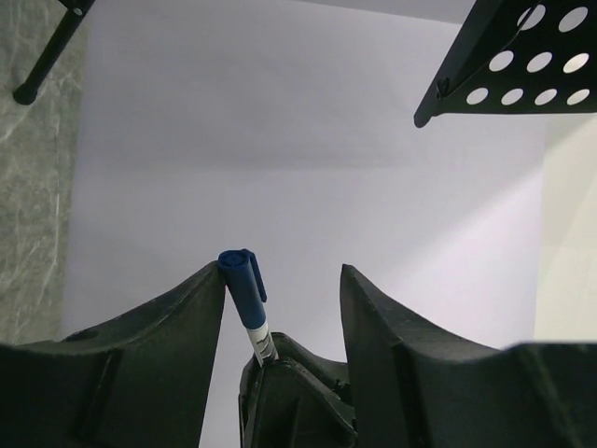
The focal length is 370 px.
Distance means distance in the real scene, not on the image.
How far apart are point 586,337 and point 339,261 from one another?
607mm

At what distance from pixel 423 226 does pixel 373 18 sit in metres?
0.409

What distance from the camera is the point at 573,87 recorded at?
39.3 cm

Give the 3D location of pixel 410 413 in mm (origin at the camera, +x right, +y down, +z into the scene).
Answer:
(19, 32, 62)

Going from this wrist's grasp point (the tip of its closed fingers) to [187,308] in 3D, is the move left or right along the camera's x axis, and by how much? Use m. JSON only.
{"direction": "left", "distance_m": 0.024}

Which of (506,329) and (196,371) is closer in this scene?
(196,371)

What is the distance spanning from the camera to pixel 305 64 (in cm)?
66.8

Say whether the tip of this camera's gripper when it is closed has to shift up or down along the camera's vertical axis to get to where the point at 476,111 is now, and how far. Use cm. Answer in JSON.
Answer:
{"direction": "up", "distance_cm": 14.5}

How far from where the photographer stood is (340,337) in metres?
0.647

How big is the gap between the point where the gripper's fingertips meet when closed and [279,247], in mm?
488

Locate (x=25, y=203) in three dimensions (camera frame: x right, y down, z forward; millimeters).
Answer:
(-329, -28, 438)

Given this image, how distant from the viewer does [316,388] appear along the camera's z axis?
0.632 feet

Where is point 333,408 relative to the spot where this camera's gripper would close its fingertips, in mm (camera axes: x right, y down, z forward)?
(26, 83, 51)

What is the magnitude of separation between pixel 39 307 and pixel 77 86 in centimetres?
33.2

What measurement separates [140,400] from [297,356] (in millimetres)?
136

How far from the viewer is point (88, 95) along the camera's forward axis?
588 mm

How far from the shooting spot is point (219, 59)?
0.643 meters

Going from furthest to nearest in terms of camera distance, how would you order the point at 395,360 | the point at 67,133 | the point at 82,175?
the point at 82,175
the point at 67,133
the point at 395,360

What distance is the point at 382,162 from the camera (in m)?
0.679

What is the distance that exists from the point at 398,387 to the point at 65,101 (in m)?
0.611

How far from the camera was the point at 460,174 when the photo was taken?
706 mm

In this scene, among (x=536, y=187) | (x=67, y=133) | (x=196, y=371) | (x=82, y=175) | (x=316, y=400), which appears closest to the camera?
(x=196, y=371)

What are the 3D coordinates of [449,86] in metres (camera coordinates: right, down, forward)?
(0.138, -0.127, 0.330)

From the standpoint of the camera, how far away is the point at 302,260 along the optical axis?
0.643 m

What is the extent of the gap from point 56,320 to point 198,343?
0.533 meters

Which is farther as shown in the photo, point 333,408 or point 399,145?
point 399,145

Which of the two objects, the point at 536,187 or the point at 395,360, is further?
the point at 536,187
